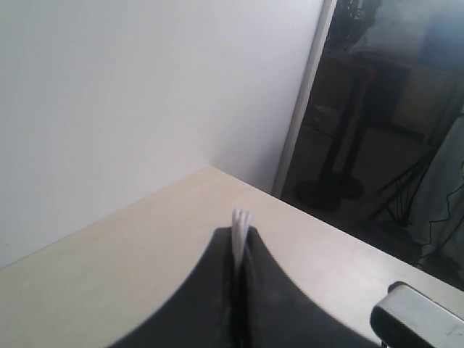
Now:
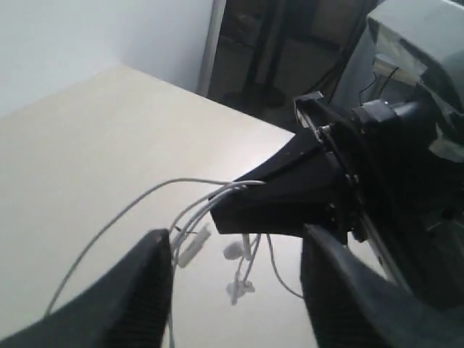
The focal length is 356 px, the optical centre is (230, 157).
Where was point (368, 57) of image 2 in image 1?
[456, 158]
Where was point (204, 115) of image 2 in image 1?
[280, 220]
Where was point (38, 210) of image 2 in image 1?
[129, 310]
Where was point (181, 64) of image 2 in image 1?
[261, 161]
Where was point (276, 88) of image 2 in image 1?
[354, 177]
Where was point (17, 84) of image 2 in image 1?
[126, 186]
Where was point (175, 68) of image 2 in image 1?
[255, 164]
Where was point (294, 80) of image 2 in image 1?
[374, 170]
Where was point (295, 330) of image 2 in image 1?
out of view
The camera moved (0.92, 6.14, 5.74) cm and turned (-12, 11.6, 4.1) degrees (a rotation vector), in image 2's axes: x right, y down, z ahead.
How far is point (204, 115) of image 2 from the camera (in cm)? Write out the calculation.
Match in image 1: (280, 220)
Lens distortion: small
Without the rotation = (280, 220) rotated by (12, -11.6, -4.1) degrees = (209, 143)
Shift in y = 143 - 115 = 28 px
Pixels from centre = 143 - 157 = -14 px
Depth = (focal length × move down - pixels from centre × move ahead) / shift = (356 × 6.14 - (-14) × 5.74) / 28 = (2185.84 - (-80.36)) / 28 = 2266.2 / 28 = 80.9 cm
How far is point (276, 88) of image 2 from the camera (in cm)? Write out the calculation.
Match in image 1: (354, 177)
Lens distortion: small
Without the rotation = (354, 177) rotated by (12, -11.6, -4.1) degrees = (277, 96)
Shift in y = 96 - 88 = 8 px, too small to triangulate
Depth ≈ 282.0 cm
